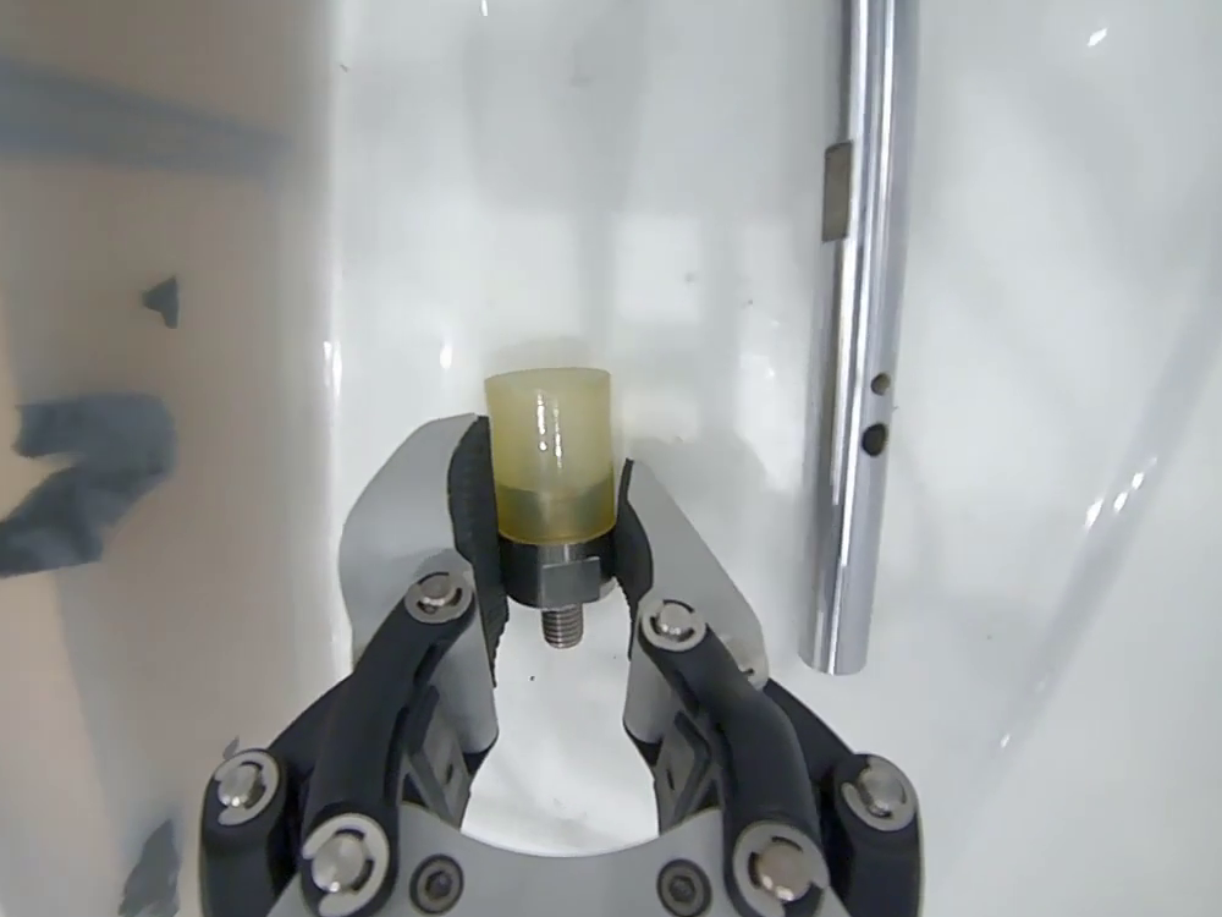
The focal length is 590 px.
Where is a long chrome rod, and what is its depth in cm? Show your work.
Pixel: (862, 236)
Opposite edges: (832, 246), (903, 249)
Apparent size = √((903 - 832)² + (249 - 246)²) = 71 px
True size ≈ 1.3 cm
Distance = focal length × true size / apparent size = 590 × 1.3 / 71 = 10.8 cm
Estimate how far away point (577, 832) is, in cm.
17.1
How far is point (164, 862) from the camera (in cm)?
13.5
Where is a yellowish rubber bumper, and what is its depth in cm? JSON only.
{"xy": [546, 457], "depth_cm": 11.2}
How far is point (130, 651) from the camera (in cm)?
11.4
